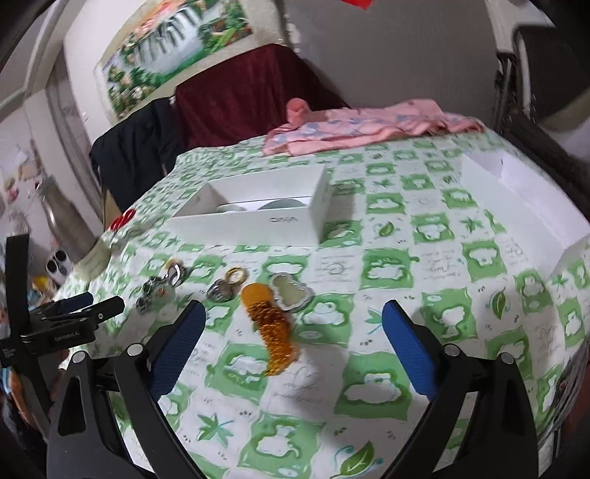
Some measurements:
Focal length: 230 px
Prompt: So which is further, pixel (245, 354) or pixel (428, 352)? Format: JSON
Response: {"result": "pixel (245, 354)"}

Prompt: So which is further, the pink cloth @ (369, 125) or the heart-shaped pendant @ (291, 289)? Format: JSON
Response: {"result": "pink cloth"}

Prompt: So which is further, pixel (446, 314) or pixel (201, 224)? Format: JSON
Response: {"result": "pixel (201, 224)"}

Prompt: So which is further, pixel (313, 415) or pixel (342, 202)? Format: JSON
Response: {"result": "pixel (342, 202)"}

